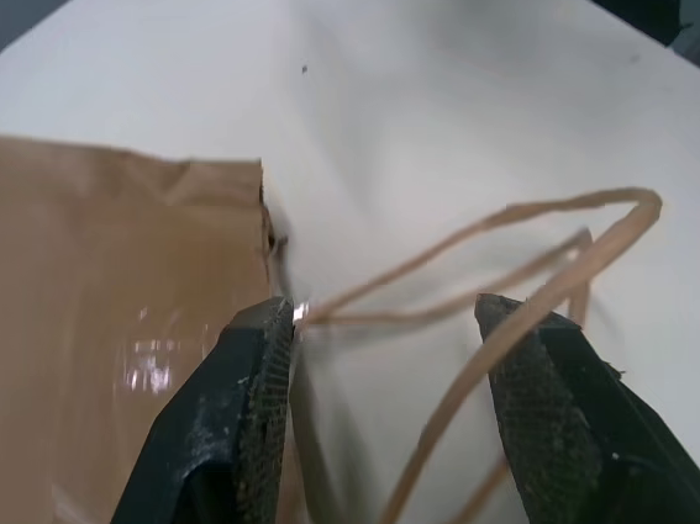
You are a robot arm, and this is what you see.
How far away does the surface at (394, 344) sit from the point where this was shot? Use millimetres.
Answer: 147 millimetres
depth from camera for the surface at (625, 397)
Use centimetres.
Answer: 6.4 centimetres
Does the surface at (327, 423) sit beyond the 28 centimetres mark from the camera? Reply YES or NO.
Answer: NO
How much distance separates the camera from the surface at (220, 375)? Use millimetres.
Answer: 69 millimetres
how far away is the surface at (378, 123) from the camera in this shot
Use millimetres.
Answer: 203 millimetres
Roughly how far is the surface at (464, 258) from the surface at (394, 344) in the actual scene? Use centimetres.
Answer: 3.4 centimetres
